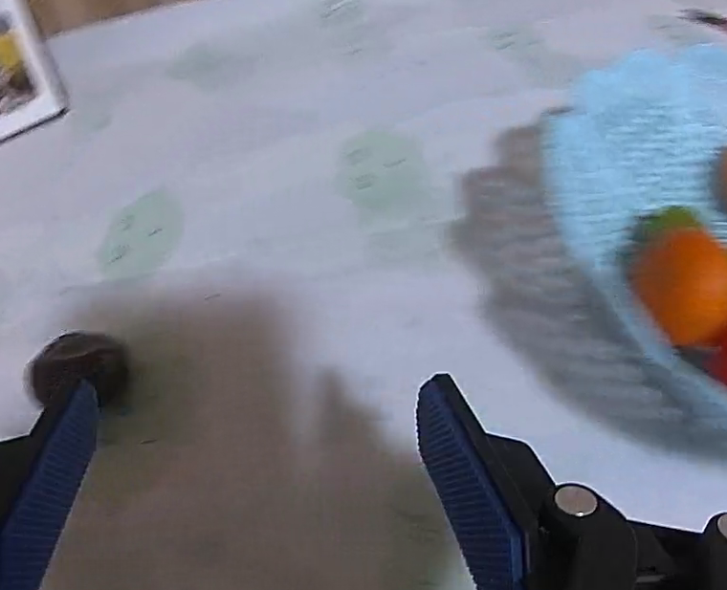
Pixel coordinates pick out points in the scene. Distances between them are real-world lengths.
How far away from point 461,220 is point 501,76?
5.16 inches

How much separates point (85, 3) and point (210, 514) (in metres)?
0.873

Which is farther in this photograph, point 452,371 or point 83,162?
point 83,162

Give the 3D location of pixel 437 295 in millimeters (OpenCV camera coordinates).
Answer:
(28, 1, 224)

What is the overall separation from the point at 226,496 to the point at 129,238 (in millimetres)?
148

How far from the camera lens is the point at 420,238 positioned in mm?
246

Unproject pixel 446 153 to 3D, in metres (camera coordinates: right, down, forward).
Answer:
(0.042, -0.069, 0.284)

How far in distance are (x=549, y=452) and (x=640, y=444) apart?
31 millimetres

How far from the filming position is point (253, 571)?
0.159 metres

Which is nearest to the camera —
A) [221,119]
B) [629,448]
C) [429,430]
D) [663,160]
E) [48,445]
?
[48,445]

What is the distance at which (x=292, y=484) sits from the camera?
0.178 metres

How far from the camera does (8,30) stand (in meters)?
0.328

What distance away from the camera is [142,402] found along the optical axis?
0.665 feet

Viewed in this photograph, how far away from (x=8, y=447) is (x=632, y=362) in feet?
0.619

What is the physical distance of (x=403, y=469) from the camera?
0.178 meters

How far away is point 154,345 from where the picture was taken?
0.220 meters

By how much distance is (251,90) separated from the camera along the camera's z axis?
35.2 centimetres

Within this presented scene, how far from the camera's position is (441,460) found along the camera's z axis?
10.5cm

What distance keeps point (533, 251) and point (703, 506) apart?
122 millimetres

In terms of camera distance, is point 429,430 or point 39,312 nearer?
point 429,430

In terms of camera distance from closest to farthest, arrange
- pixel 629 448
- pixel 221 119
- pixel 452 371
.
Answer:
pixel 629 448
pixel 452 371
pixel 221 119

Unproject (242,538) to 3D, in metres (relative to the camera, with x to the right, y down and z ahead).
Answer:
(-0.034, 0.075, 0.166)

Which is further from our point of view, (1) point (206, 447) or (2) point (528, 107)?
(2) point (528, 107)
